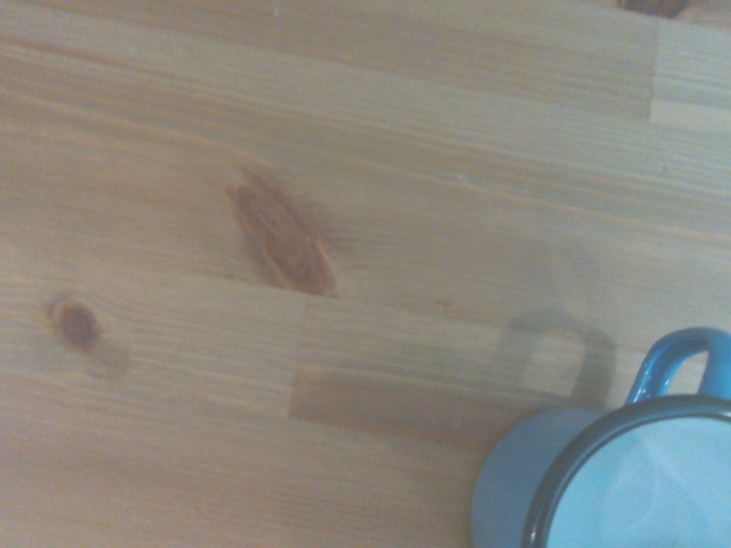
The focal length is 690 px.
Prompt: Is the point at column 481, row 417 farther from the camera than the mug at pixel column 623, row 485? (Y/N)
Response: Y.

